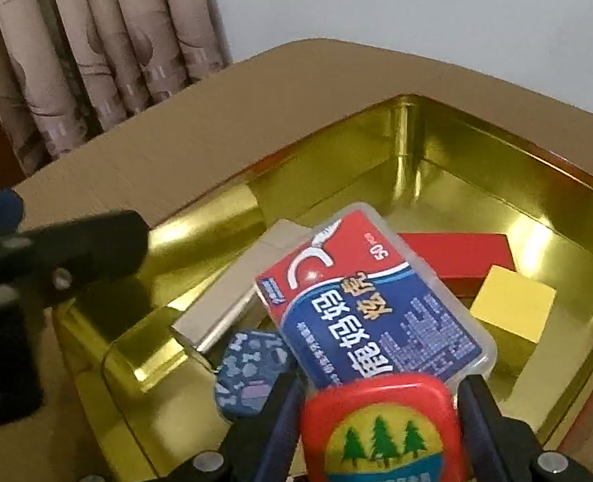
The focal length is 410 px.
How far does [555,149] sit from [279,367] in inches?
9.93

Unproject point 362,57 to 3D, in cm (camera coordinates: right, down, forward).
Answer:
(6.7, -21.3, 43.2)

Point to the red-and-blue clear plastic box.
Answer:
(380, 307)

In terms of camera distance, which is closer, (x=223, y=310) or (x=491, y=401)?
(x=491, y=401)

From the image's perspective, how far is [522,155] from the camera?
19.0cm

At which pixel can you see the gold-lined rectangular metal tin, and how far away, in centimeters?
[520,160], 19.3 centimeters

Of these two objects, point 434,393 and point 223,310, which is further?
point 223,310

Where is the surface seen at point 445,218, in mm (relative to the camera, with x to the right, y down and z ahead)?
(84, -14, 221)

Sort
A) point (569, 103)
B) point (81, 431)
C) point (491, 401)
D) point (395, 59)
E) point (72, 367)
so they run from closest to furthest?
point (491, 401) → point (72, 367) → point (81, 431) → point (569, 103) → point (395, 59)

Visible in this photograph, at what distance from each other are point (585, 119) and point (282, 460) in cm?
35.3

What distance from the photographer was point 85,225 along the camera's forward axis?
93 millimetres

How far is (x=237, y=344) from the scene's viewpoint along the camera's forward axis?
162mm

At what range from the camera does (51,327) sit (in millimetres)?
229

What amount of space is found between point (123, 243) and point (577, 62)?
0.367 meters

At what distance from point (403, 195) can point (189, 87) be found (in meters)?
0.336

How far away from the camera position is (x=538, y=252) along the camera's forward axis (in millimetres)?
190

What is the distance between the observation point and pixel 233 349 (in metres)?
0.160

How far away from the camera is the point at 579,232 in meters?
0.178

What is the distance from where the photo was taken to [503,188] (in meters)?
0.213
